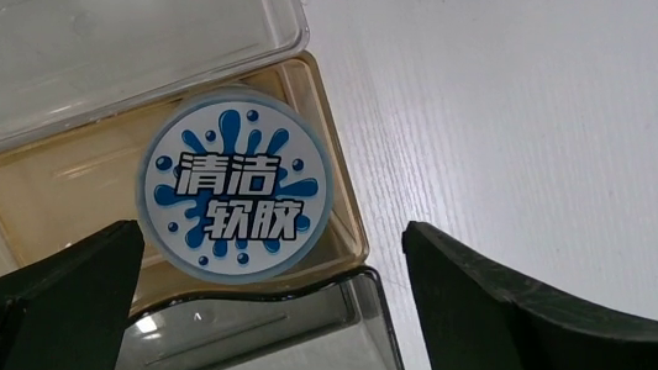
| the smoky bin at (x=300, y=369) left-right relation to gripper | right |
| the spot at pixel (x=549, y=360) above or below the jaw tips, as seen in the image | below |
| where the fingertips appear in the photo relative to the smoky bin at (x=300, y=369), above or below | above |
